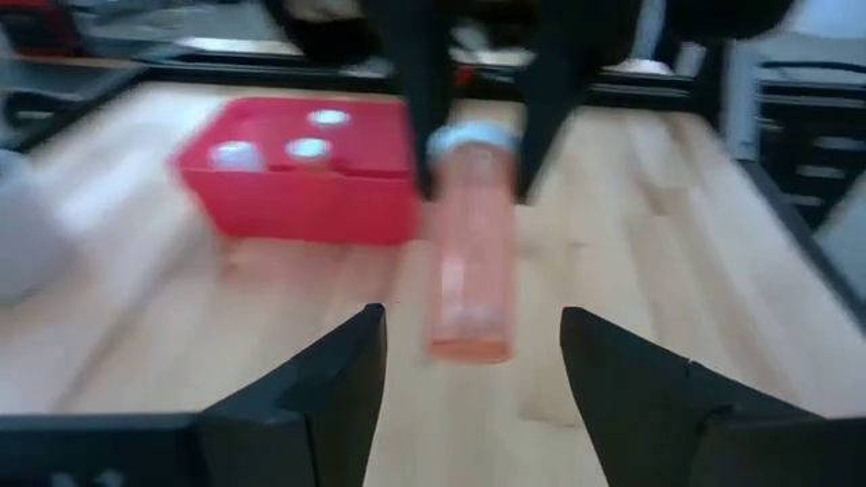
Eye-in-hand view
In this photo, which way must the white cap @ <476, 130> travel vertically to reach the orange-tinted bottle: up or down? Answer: down
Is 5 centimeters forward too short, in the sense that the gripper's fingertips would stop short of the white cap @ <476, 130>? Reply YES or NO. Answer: NO
